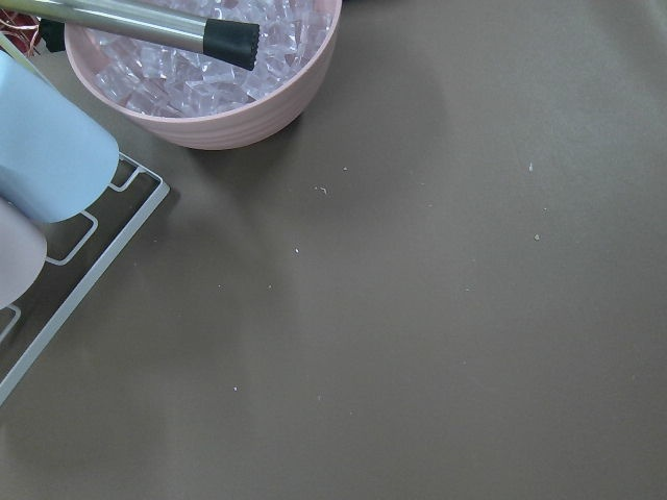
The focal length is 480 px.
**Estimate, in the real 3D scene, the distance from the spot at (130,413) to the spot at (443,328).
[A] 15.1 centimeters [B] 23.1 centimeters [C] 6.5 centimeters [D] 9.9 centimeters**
B

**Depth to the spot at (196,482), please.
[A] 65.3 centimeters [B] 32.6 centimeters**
B

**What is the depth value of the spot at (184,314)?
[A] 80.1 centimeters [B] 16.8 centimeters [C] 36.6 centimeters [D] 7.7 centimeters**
C

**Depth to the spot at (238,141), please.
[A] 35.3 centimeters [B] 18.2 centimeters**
A

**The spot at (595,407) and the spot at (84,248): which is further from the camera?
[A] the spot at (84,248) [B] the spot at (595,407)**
A

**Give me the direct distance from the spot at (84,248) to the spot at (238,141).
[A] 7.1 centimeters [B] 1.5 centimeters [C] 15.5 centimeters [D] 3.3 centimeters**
C

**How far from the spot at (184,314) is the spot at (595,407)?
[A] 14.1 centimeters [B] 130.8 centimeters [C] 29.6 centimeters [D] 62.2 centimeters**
C

